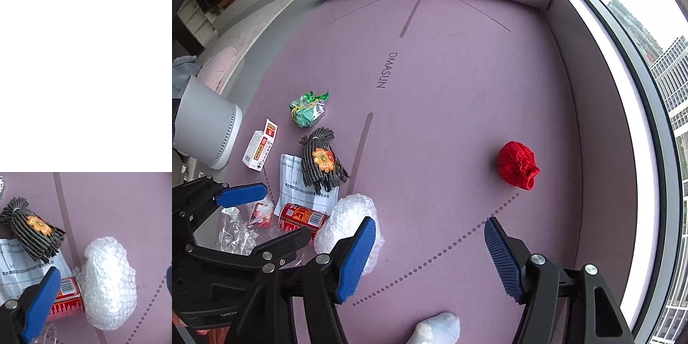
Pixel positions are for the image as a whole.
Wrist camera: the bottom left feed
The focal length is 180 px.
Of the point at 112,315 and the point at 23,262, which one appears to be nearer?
the point at 112,315

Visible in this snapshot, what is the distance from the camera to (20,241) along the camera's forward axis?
26.4 centimetres

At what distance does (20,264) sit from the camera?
0.31 meters

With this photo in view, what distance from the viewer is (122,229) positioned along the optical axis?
33.5 centimetres

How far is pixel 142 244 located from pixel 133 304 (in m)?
0.12

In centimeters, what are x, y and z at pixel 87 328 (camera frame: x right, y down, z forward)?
(0.0, 14.4, 33.9)

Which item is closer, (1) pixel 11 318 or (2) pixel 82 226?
(1) pixel 11 318

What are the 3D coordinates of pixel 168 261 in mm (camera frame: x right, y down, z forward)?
(166, 12, 333)

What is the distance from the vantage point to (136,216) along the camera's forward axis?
33.4 cm

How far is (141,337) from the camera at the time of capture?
1.105 feet

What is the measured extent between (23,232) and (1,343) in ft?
0.70

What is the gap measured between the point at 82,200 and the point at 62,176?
0.226ft

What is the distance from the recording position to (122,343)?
0.34 meters

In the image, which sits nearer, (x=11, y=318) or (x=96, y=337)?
(x=11, y=318)

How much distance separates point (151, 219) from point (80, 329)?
26.7 centimetres

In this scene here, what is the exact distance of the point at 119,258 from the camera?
0.830 ft

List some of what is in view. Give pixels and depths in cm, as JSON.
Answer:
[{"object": "dark ridged wrapper", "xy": [32, 233], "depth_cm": 25.7}, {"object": "red can", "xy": [66, 300], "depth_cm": 25.6}, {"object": "printed paper", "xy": [17, 264], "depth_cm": 31.0}, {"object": "bubble-wrap wad", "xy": [109, 281], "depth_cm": 23.9}]

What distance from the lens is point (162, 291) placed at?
0.34 meters
